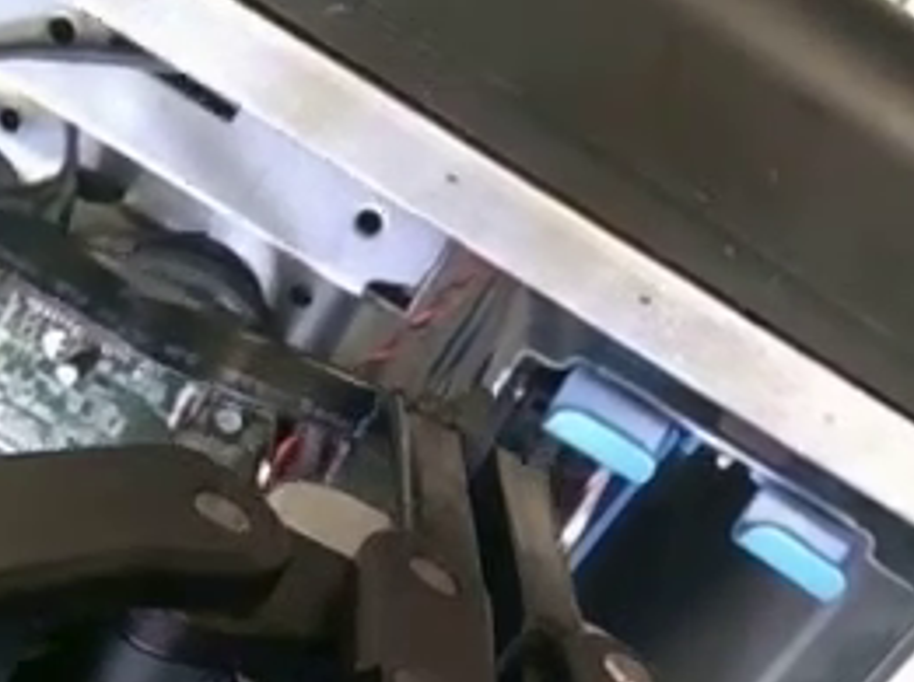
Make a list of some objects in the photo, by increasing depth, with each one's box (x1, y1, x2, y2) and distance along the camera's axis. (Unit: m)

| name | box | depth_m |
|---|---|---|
| blue plastic latch | [543, 367, 676, 486] | 0.188 |
| blue plastic latch | [732, 490, 858, 605] | 0.190 |

